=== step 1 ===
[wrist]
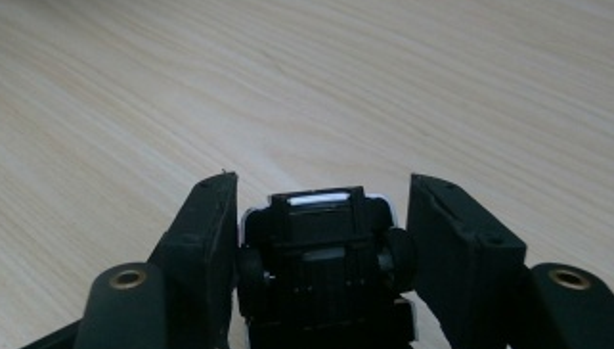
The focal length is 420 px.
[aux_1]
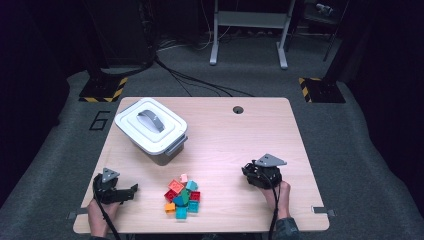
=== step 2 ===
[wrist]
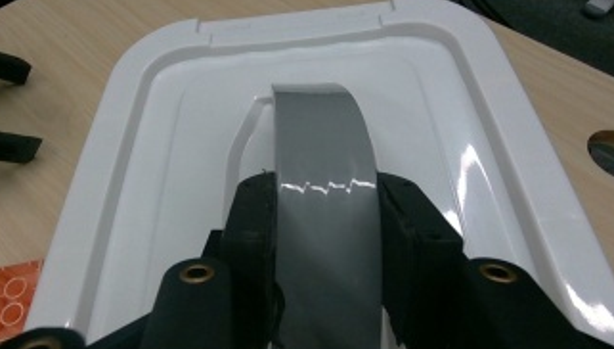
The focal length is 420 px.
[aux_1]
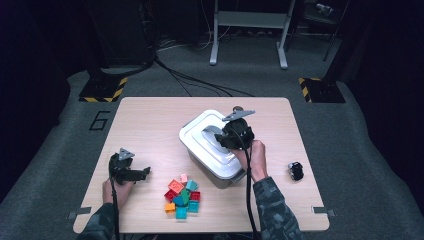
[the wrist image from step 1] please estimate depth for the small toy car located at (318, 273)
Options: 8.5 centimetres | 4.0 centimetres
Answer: 8.5 centimetres
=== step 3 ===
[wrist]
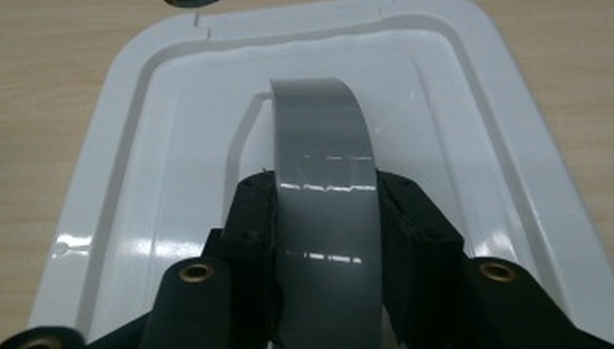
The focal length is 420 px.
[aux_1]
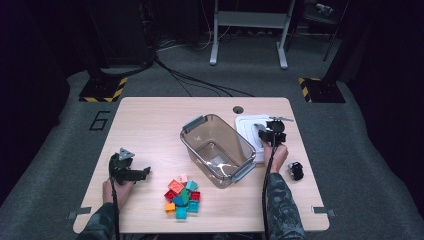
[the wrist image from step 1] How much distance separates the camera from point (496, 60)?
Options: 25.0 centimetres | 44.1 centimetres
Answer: 25.0 centimetres
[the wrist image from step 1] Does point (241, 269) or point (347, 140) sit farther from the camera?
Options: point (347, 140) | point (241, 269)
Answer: point (347, 140)
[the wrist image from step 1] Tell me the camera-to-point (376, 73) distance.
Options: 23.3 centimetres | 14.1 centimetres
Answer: 23.3 centimetres
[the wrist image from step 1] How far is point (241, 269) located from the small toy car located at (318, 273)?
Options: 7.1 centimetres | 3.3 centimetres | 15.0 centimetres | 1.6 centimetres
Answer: 1.6 centimetres
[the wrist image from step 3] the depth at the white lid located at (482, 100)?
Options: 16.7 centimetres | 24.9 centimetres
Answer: 16.7 centimetres
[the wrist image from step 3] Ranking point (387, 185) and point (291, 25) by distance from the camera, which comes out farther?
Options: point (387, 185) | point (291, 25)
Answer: point (291, 25)
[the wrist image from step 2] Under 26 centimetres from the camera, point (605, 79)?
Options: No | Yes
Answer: No
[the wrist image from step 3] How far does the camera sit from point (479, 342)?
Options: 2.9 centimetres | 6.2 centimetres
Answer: 6.2 centimetres
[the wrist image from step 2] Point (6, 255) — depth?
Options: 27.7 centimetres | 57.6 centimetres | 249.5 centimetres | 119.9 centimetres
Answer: 27.7 centimetres
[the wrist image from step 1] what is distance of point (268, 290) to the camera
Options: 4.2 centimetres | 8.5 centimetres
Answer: 8.5 centimetres
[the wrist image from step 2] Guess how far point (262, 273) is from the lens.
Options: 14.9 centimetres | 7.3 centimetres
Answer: 7.3 centimetres
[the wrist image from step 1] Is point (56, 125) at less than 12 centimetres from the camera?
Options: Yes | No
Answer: No
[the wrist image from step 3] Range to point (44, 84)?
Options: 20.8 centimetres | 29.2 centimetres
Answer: 20.8 centimetres
